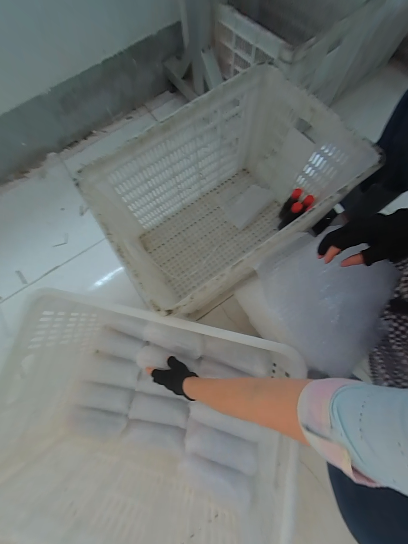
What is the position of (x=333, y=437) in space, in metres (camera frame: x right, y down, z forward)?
(0.128, 0.163, 0.190)

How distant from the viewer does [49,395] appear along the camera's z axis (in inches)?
22.37

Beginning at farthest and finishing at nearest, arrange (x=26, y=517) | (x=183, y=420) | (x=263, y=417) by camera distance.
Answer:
1. (x=183, y=420)
2. (x=26, y=517)
3. (x=263, y=417)

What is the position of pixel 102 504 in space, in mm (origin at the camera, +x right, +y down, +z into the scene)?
(-216, 496, 410)

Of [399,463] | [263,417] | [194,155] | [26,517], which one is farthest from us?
[194,155]

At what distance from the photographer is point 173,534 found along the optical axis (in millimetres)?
384

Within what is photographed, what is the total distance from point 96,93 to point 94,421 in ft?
4.03

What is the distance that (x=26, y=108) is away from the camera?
0.74 metres

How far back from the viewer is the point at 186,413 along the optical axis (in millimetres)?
569

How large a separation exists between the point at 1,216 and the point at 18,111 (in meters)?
0.42

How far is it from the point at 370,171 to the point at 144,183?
1.896 feet

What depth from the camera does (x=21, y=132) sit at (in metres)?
0.80

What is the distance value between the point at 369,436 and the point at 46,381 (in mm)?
763

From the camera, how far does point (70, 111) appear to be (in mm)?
828

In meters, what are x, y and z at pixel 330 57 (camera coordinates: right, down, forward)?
(0.378, -0.638, 0.571)

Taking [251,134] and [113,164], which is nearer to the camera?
[113,164]

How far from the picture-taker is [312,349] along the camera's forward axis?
0.36 m

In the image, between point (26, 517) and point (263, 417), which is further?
point (26, 517)

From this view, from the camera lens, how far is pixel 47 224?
84.1 cm

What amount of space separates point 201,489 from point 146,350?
1.134ft

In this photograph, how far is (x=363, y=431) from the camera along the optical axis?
172 millimetres

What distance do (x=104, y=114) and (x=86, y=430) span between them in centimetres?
124.7

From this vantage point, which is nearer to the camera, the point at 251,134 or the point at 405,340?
the point at 405,340
